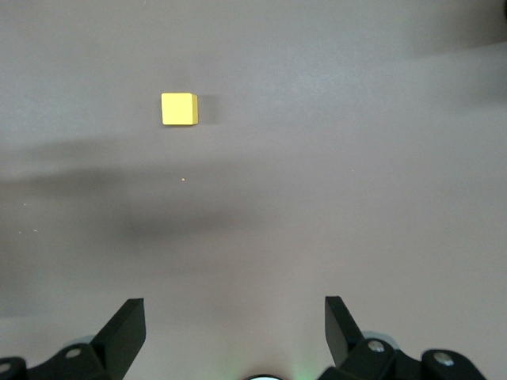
Q1. Where in the image can you see the yellow block?
A1. (180,108)

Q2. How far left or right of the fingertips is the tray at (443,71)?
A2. not in the image

